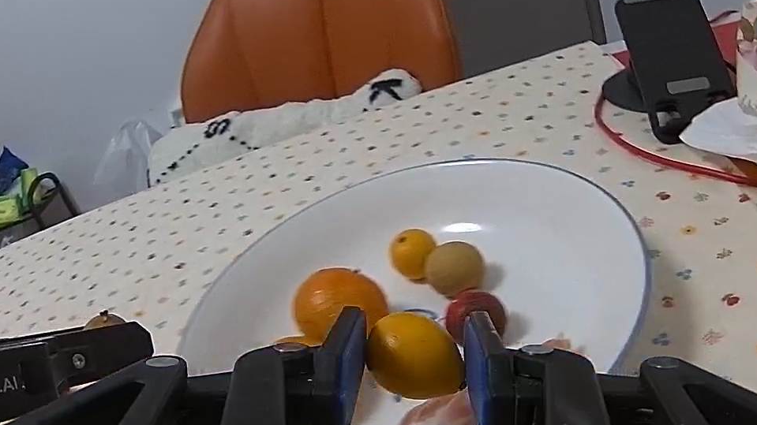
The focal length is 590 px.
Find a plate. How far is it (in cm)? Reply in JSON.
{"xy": [560, 206], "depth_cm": 27.3}
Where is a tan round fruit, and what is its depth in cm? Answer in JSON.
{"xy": [454, 269], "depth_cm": 26.9}
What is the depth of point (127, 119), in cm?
173.3
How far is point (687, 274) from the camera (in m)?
0.247
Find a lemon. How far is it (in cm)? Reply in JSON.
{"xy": [414, 356], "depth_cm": 12.2}
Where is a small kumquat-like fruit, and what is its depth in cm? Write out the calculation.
Position in the image: (412, 253)
Edges: (402, 276), (418, 228)
Span in the image = √((418 − 402)² + (276 − 228)²) = 51 px
Real span ≈ 2.5 cm
Distance = focal length × real span / span in the image = 590 × 2.5 / 51 = 28.9 cm
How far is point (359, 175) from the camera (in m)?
0.438
